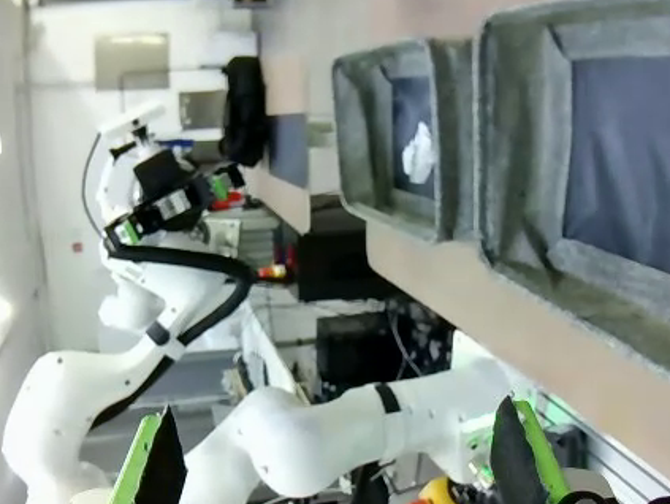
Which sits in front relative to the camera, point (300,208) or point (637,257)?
point (637,257)

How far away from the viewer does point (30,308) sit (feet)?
15.9

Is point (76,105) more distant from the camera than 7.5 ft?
Yes

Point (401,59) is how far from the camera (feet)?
2.4

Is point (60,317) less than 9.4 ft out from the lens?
No

